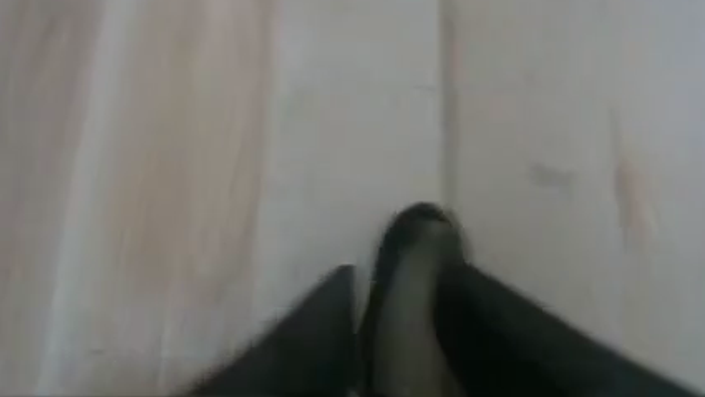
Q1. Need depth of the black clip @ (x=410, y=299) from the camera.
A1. About 0.120m

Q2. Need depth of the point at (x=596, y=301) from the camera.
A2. About 0.126m

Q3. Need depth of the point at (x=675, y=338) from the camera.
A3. About 0.124m

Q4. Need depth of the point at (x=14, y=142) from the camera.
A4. About 0.131m

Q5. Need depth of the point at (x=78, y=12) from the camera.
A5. About 0.140m

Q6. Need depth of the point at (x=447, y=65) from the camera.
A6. About 0.140m

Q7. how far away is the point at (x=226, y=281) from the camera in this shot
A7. About 0.124m

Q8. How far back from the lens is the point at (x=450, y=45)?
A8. About 0.141m

